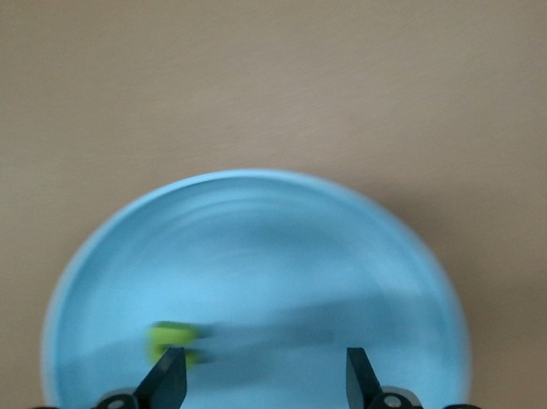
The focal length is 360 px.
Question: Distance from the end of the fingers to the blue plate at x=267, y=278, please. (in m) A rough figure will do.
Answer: It measures 0.04 metres.

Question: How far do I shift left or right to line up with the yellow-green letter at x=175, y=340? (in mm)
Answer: Something like 47 millimetres left.

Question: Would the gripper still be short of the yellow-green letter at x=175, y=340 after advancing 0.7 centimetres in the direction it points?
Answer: yes

